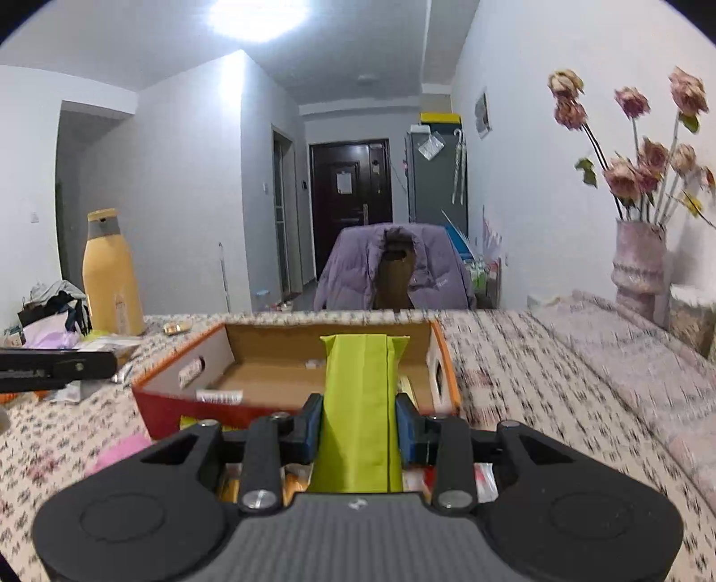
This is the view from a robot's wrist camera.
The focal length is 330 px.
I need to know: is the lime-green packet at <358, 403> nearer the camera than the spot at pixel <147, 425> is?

Yes.

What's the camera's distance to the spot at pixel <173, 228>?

273.4 cm.

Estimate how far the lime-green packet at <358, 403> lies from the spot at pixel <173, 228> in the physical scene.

328.1 cm.

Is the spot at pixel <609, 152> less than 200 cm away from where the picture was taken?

Yes.

